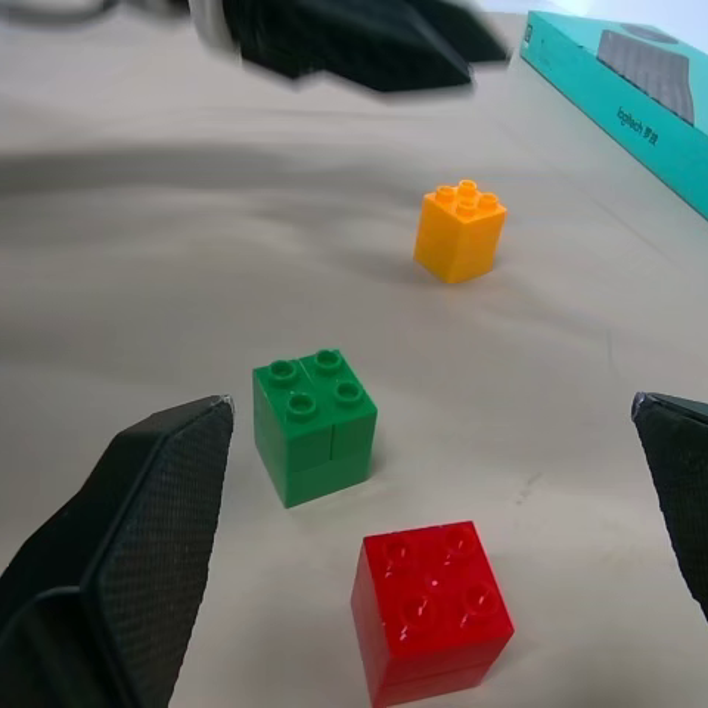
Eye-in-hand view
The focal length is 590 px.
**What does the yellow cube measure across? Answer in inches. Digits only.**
1.5

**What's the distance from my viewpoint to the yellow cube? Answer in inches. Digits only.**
10.4

